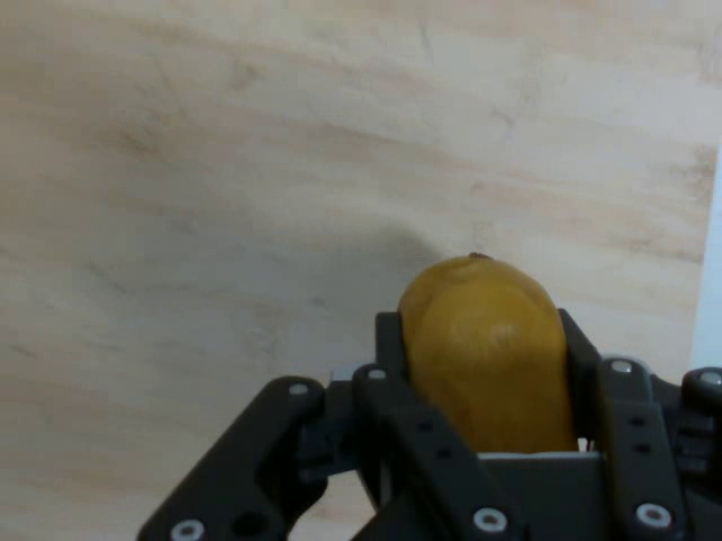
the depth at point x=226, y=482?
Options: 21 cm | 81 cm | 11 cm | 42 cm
11 cm
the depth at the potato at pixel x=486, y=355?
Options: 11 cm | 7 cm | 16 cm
16 cm
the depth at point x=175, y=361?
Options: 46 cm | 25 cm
25 cm
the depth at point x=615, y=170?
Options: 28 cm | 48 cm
28 cm
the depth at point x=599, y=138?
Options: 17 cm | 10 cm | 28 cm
28 cm
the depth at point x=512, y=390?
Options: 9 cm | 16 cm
16 cm
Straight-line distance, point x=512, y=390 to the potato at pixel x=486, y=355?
1 cm.
